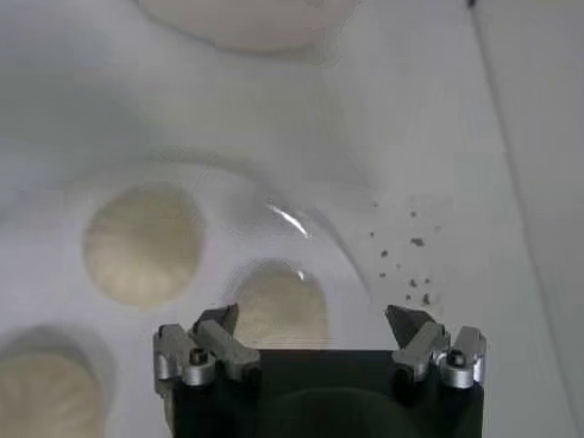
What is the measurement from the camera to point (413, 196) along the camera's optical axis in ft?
1.281

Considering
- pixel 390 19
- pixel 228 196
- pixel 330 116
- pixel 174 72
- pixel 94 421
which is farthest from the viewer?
pixel 390 19

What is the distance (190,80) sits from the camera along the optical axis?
1.156ft

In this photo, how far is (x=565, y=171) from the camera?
0.398 m

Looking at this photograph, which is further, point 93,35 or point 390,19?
point 390,19

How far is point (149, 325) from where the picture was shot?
0.926ft

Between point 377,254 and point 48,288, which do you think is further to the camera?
point 377,254

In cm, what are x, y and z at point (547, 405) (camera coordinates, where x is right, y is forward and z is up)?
(24.7, 37.3, -18.0)

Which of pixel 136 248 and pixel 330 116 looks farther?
pixel 330 116

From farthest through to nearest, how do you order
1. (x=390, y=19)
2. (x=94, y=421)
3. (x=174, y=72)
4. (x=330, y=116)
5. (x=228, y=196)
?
(x=390, y=19), (x=330, y=116), (x=174, y=72), (x=228, y=196), (x=94, y=421)

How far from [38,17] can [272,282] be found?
292mm

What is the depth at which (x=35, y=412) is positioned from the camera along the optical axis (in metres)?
0.237

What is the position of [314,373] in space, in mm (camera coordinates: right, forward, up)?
(9, 148, -58)

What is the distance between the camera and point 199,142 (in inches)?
13.34

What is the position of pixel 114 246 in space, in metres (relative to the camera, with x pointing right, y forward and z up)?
(-0.129, 0.286, -0.020)

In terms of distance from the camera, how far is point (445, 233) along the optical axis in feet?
1.279

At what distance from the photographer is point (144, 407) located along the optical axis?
10.53 inches

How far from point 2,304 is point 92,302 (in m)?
0.052

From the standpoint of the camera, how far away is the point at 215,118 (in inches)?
13.78

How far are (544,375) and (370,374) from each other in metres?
0.334

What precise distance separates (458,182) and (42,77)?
1.292 feet

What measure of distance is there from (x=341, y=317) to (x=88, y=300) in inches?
7.57

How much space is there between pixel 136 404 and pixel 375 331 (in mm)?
191
